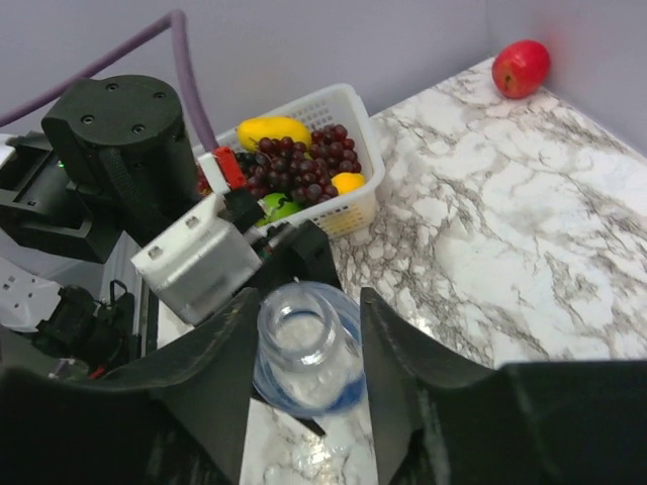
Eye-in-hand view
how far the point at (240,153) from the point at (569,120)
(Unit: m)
They're about 0.498 metres apart.

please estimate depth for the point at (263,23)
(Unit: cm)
Close to 61.2 centimetres.

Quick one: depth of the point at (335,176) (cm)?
55.8 centimetres.

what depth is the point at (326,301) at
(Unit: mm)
I'd say 173 millimetres.

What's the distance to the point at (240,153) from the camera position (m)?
Depth: 0.654 metres.

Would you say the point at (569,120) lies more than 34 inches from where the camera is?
No.

